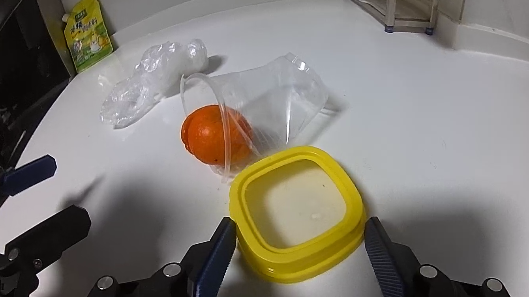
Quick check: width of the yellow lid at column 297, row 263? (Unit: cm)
roughly 6.6 cm
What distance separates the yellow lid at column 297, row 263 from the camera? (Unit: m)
roughly 0.105 m
